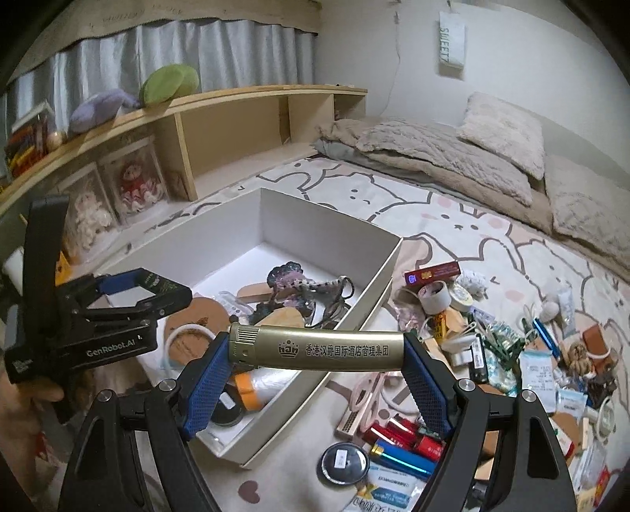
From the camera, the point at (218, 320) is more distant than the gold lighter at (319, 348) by 181 mm.
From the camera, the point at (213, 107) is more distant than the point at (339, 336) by 579 mm.
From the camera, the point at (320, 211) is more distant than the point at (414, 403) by 119 mm.
